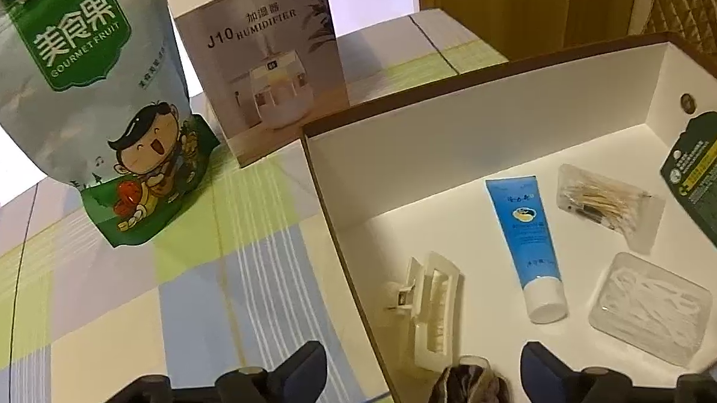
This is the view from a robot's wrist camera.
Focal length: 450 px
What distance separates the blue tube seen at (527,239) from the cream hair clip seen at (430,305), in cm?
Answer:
About 9.3 cm.
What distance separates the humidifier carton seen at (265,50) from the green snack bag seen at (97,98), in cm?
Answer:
About 15.3 cm.
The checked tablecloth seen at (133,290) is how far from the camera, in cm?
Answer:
About 34.8 cm.
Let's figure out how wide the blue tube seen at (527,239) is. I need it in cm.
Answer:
About 3.3 cm.
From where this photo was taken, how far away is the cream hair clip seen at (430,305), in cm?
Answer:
About 28.7 cm.
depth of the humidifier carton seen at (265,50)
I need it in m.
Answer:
About 0.349 m.
